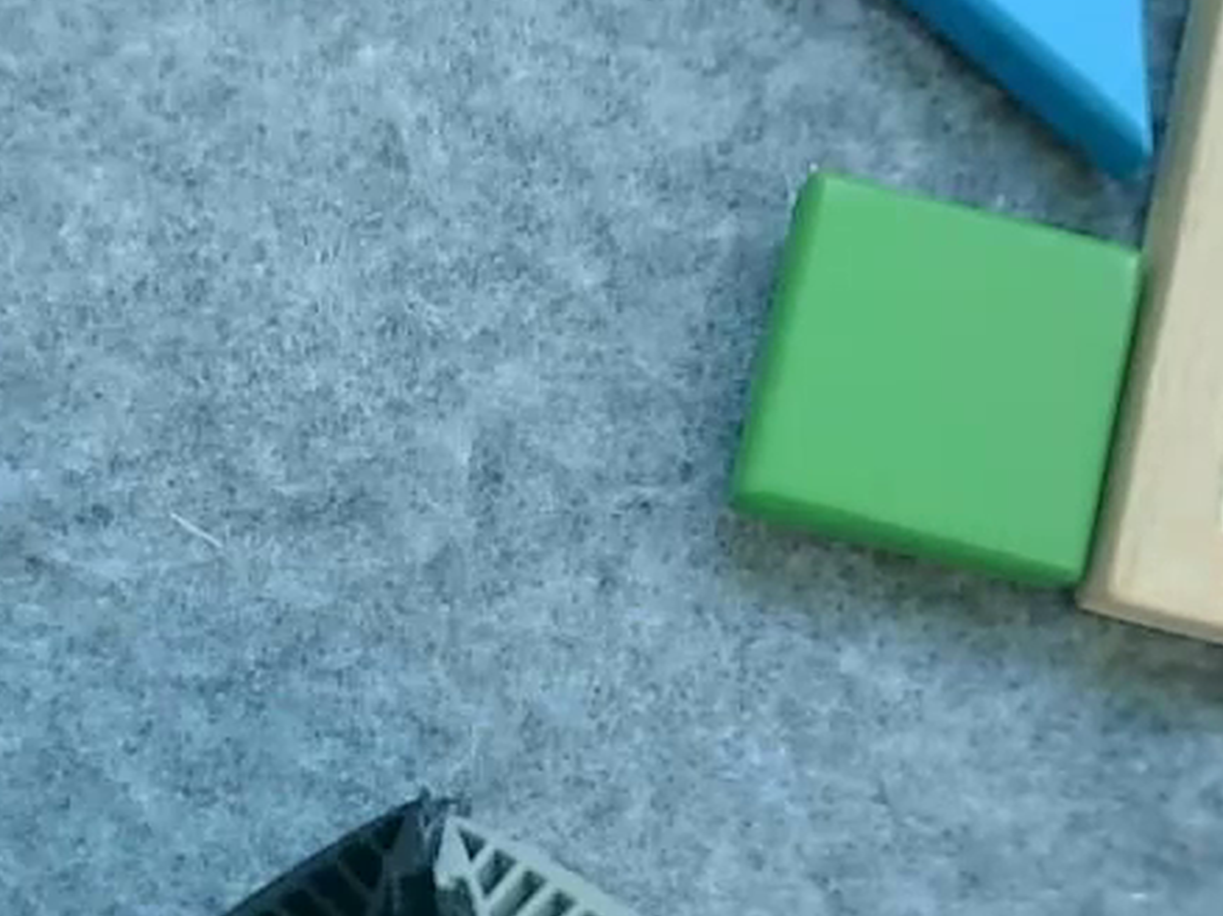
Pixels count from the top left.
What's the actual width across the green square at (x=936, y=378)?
Looks like 3.6 cm.

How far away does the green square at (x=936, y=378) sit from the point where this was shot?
It's roughly 12.5 cm from the lens.

